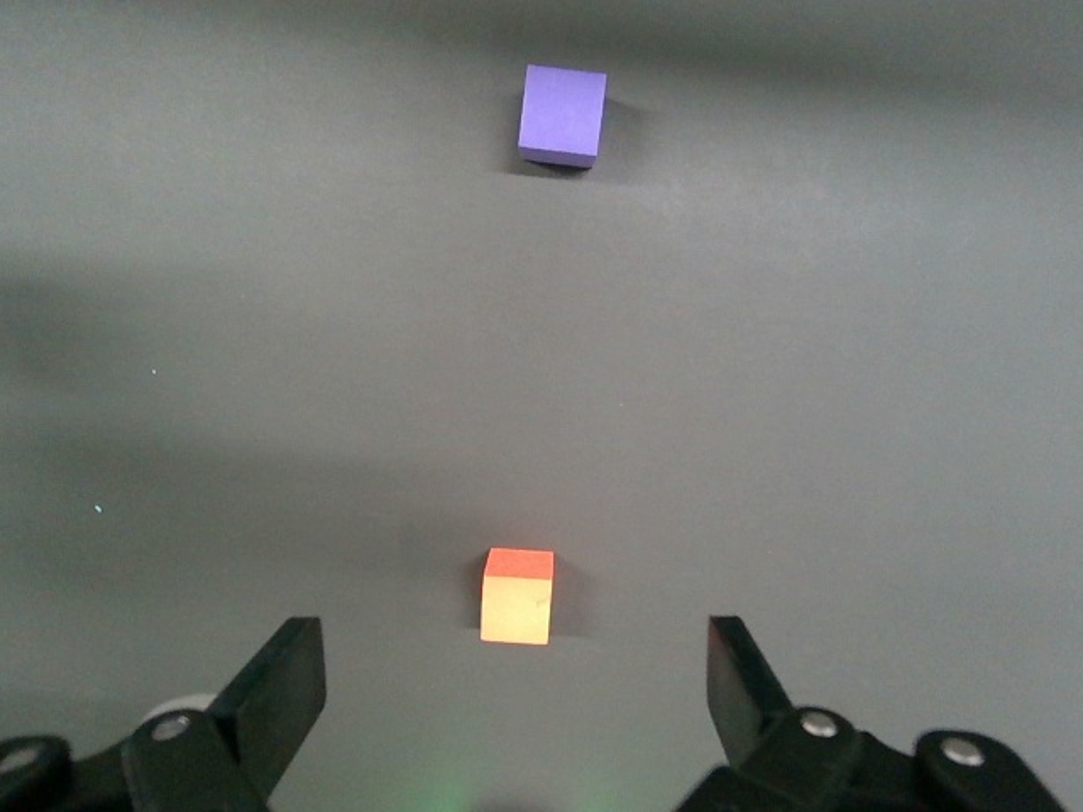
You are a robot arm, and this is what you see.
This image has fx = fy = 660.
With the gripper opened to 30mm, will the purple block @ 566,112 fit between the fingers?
No
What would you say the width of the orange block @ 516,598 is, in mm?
62
